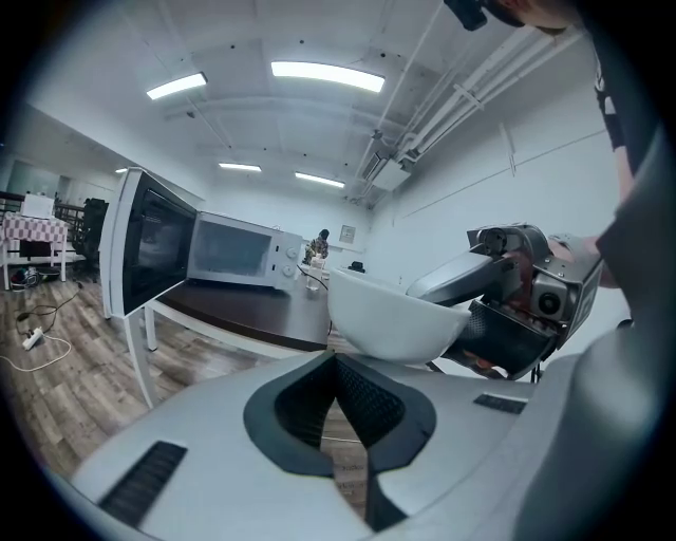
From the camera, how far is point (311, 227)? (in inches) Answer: 180.1in.
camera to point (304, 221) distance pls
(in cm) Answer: 453.7cm.
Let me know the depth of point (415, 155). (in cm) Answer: 199.5cm.
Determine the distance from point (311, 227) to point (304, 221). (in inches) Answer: 10.6in.
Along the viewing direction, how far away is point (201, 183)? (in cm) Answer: 331.6cm.
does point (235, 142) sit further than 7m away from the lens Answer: No.
